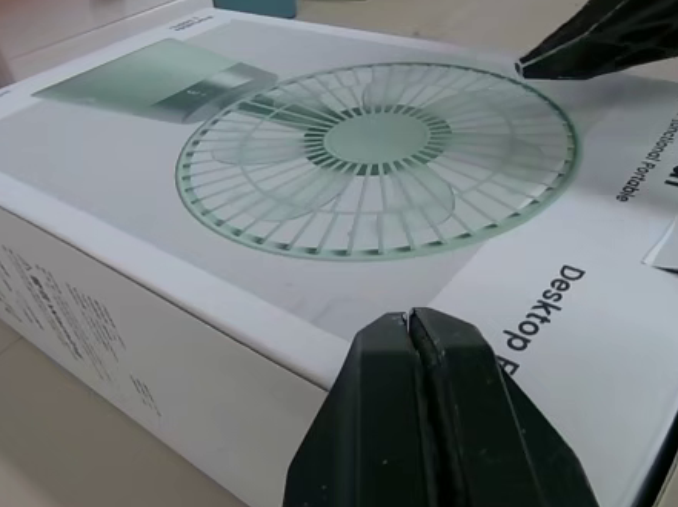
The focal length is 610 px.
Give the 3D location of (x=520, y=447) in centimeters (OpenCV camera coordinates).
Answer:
(1.9, 2.0, 6.1)

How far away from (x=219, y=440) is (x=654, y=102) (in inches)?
5.69

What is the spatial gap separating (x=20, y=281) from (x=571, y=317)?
0.536 feet

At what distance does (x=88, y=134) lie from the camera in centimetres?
18.2

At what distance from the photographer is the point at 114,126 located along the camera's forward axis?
7.29 inches

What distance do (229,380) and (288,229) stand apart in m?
0.034

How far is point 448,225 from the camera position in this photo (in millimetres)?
128

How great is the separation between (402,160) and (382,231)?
29mm

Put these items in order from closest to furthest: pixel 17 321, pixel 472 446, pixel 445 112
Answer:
pixel 472 446 < pixel 445 112 < pixel 17 321

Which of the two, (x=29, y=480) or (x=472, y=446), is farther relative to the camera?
(x=29, y=480)

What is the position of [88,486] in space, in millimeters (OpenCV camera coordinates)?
(-75, 70, 182)

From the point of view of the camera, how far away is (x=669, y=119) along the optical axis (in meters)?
0.152

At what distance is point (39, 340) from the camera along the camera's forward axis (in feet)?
0.705

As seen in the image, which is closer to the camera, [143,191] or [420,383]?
[420,383]

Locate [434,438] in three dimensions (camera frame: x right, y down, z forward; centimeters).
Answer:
(1.0, 2.0, 6.5)

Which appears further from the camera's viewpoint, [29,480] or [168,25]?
[168,25]

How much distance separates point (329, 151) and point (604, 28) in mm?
74

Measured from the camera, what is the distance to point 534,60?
0.169 metres

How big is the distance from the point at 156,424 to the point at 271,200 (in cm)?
8.4

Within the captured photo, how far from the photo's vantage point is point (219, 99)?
0.628ft

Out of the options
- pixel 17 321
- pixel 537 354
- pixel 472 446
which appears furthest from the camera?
pixel 17 321

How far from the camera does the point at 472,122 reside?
0.531ft

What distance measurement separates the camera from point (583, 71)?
16.0 centimetres
